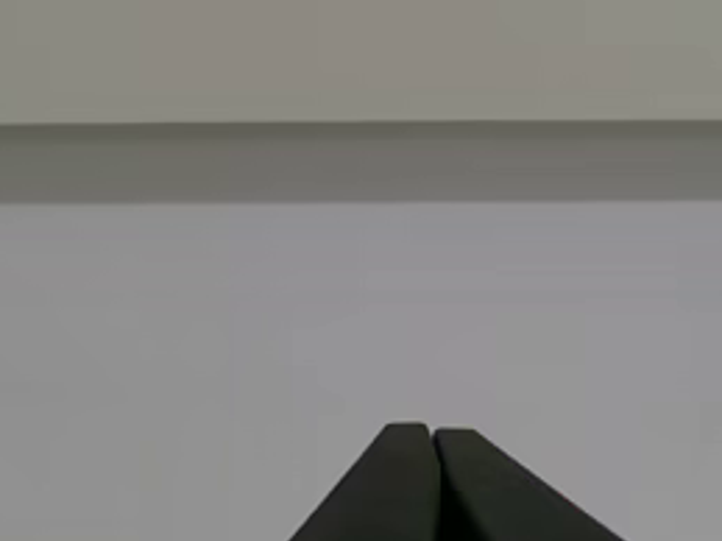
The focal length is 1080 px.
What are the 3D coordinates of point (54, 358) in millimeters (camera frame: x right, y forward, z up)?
(-156, 545, -45)

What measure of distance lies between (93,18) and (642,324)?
0.303m

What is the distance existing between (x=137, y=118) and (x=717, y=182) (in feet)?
0.910

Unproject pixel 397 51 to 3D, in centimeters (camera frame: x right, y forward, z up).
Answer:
(1.5, 46.3, 9.4)

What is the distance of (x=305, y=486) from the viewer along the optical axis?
573mm

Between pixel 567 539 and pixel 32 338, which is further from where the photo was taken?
pixel 32 338

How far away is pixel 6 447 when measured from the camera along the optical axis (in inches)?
22.01

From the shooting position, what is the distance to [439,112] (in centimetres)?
47.3

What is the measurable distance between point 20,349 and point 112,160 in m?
0.111

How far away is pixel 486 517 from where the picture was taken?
82 mm

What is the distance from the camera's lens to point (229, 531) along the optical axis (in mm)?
581

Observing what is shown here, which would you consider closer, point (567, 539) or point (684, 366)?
point (567, 539)

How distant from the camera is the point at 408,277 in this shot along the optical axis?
0.538 metres

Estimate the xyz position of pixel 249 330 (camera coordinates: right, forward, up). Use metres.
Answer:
(-0.056, 0.545, -0.030)

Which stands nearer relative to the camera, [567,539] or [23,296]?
[567,539]

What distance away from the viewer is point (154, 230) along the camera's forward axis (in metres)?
0.526

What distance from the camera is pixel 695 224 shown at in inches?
20.98

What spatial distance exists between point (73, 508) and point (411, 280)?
0.717 feet

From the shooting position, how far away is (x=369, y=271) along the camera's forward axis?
537mm

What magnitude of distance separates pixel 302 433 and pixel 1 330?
0.162 metres

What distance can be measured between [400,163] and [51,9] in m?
0.174
